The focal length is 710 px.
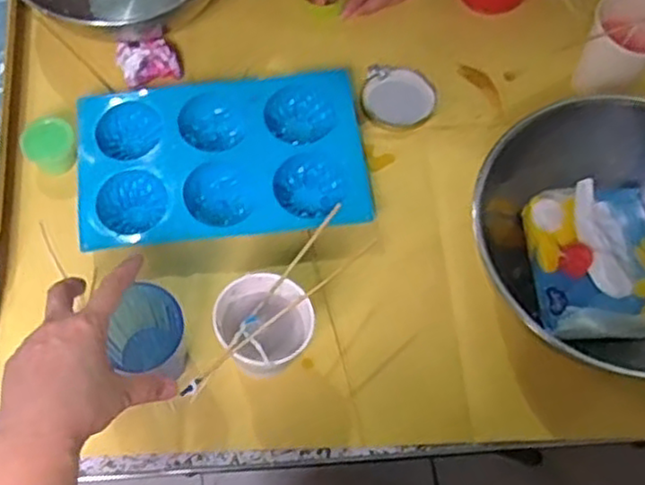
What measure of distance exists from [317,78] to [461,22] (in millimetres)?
177

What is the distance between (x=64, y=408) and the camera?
0.40 m

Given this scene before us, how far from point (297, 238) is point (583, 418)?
0.904 ft

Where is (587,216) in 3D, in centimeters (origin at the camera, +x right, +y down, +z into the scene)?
(21.1, -1.9, 62.3)

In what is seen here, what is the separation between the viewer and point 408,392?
61.0 cm

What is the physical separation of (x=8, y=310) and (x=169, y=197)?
0.595 ft

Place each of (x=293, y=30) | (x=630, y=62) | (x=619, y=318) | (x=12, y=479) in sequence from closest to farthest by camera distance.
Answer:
(x=12, y=479)
(x=619, y=318)
(x=630, y=62)
(x=293, y=30)

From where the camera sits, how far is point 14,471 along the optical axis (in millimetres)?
372

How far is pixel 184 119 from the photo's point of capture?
674mm

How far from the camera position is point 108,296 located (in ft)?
1.55

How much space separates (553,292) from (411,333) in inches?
4.66

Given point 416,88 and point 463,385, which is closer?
point 463,385

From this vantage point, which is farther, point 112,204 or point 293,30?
point 293,30

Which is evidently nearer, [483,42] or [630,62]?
[630,62]

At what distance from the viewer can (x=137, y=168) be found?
0.65m

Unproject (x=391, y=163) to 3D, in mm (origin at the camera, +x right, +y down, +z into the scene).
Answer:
(62, -73, 693)

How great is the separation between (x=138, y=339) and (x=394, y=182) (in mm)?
277

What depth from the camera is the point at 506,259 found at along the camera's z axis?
0.67 metres

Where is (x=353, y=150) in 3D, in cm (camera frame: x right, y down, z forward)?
(2.5, -8.4, 67.1)

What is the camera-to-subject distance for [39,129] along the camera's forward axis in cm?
64.4

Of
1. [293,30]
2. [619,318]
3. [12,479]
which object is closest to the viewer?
[12,479]

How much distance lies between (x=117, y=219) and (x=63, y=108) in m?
0.15

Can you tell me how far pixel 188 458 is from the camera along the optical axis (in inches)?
22.40
